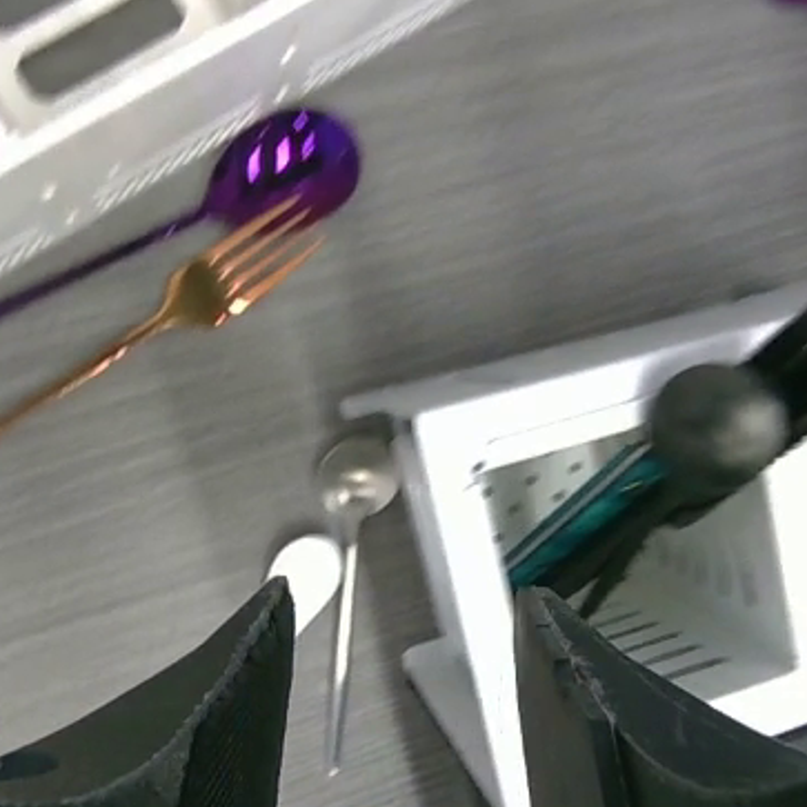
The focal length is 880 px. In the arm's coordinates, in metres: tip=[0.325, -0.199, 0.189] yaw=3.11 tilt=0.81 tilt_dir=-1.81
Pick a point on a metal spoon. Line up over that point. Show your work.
Metal spoon: pixel (356, 474)
Spot straight below the gripper: (317, 498)
Offset right in the image: about 0.014 m
Offset up in the image: about 0.008 m
Image right, in the arm's axes = (cos(yaw), sin(yaw)) = (cos(3.11), sin(3.11)) = (-1.000, 0.032)
Image up, in the arm's axes = (-sin(yaw), cos(yaw)) = (-0.032, -1.000)
Move = offset right * image right + offset up * image up = 0.014 * (-1.000, 0.032) + 0.008 * (-0.032, -1.000) = (-0.014, -0.008) m
New position = tip + move = (0.325, -0.199) + (-0.014, -0.008) = (0.311, -0.207) m
Distance to move = sqrt((-0.014)^2 + (-0.008)^2) = 0.016 m
Lined up to begin with (within 0.02 m)? 0.016 < 0.02, so yes
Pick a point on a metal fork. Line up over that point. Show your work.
Metal fork: pixel (214, 290)
Spot straight below the gripper: (317, 498)
Offset right in the image: about -0.035 m
Offset up in the image: about 0.073 m
Image right, in the arm's axes = (cos(yaw), sin(yaw)) = (cos(3.11), sin(3.11)) = (-1.000, 0.032)
Image up, in the arm's axes = (-sin(yaw), cos(yaw)) = (-0.032, -1.000)
Move = offset right * image right + offset up * image up = -0.035 * (-1.000, 0.032) + 0.073 * (-0.032, -1.000) = (0.033, -0.074) m
New position = tip + move = (0.325, -0.199) + (0.033, -0.074) = (0.358, -0.273) m
Distance to move = sqrt(0.033^2 + (-0.074)^2) = 0.081 m
Lined up to begin with (within 0.02 m)? 0.081 >= 0.02, so no
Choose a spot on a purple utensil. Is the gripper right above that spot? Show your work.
Purple utensil: pixel (299, 152)
Spot straight below the gripper: (317, 498)
Offset right in the image: about -0.007 m
Offset up in the image: about 0.116 m
Image right, in the arm's axes = (cos(yaw), sin(yaw)) = (cos(3.11), sin(3.11)) = (-1.000, 0.032)
Image up, in the arm's axes = (-sin(yaw), cos(yaw)) = (-0.032, -1.000)
Move = offset right * image right + offset up * image up = -0.007 * (-1.000, 0.032) + 0.116 * (-0.032, -1.000) = (0.003, -0.116) m
New position = tip + move = (0.325, -0.199) + (0.003, -0.116) = (0.328, -0.315) m
Distance to move = sqrt(0.003^2 + (-0.116)^2) = 0.116 m
Lined up (within 0.02 m)? 0.116 >= 0.02, so no
